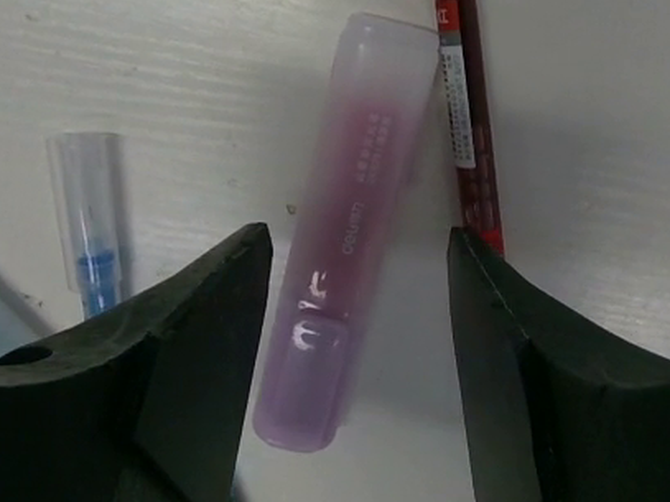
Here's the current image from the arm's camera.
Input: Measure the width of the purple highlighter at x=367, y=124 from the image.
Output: 0.023 m
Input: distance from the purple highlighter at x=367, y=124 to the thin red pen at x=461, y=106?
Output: 0.023 m
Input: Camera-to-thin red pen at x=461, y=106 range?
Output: 0.156 m
